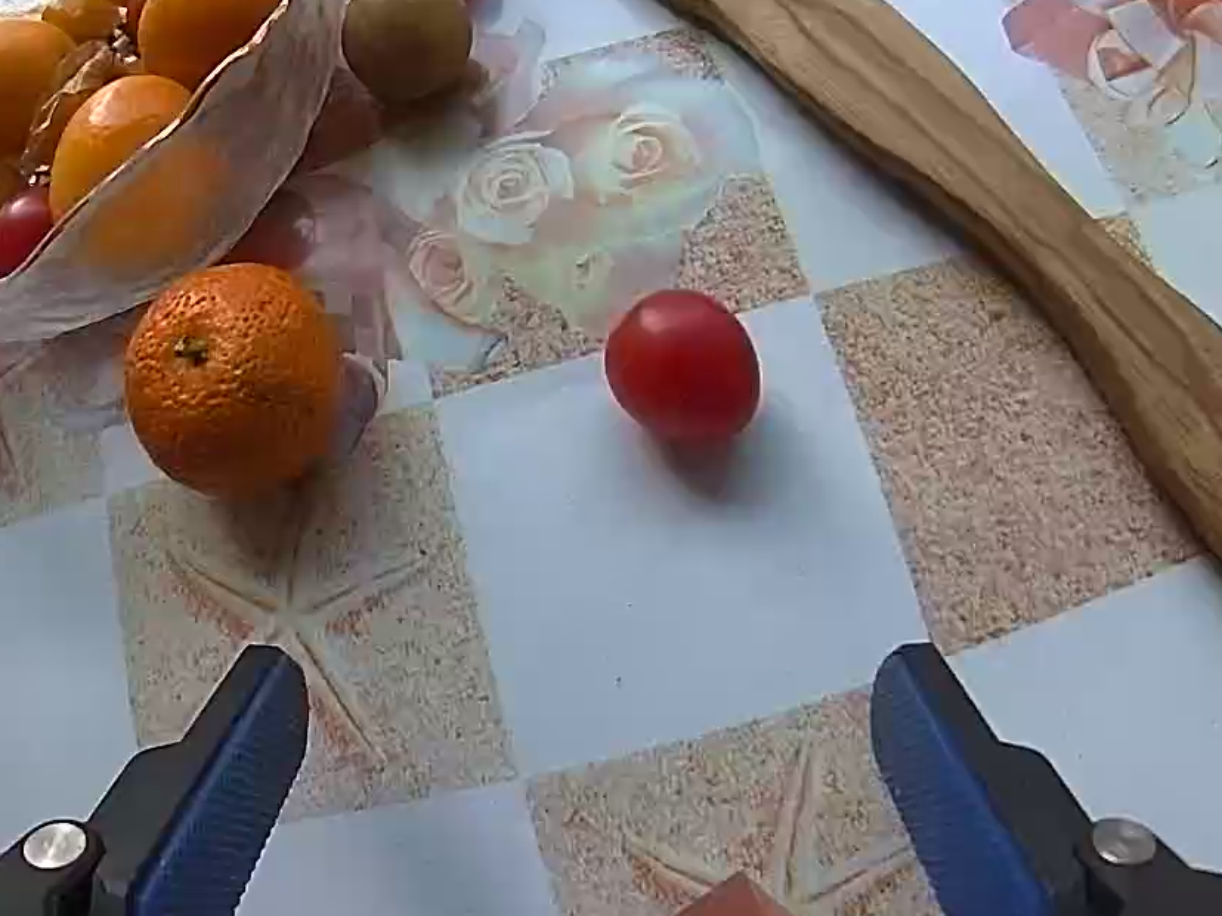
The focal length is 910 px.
- If you cut out the big orange at (232, 377) and the cherry tomato at (680, 365) and pasted them in a row keeping their left-to-right order, which would be leftmost, the cherry tomato at (680, 365) or the big orange at (232, 377)?
- The big orange.
- In this photo, which edge of the big orange at (232, 377) faces toward the cherry tomato at (680, 365): right or left?
- Right.
- To centre the long curved wooden tray at (905, 65), which direction would be counterproductive to pan, left or right?
- Left.
